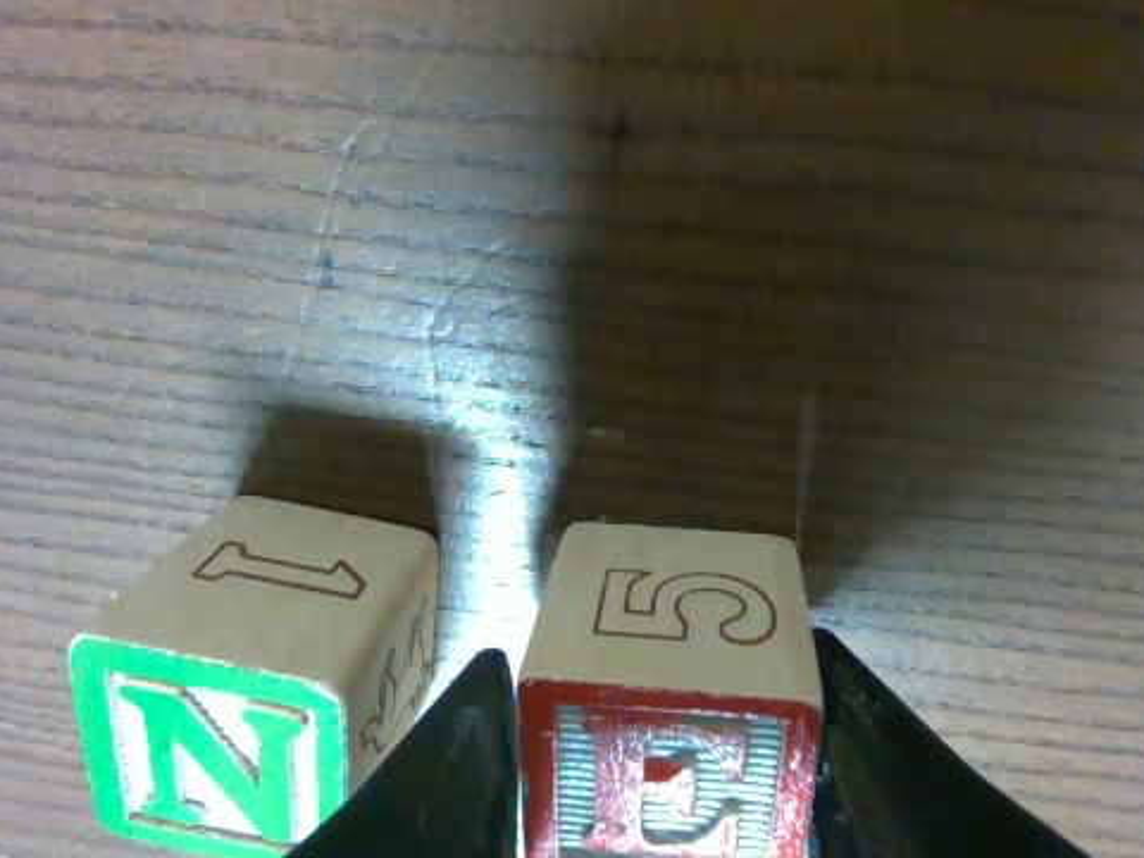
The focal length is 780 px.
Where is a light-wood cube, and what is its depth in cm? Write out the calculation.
Position in the image: (668, 689)
Opposite edges: (518, 691), (821, 691)
Apparent span = 821 - 518 = 303 px
Physical span ~ 3.0 cm
Distance = focal length * physical span / apparent span = 780 * 3.0 / 303 = 7.7 cm
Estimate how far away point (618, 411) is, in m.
0.096
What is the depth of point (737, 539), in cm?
9.9
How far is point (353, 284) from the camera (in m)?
0.093
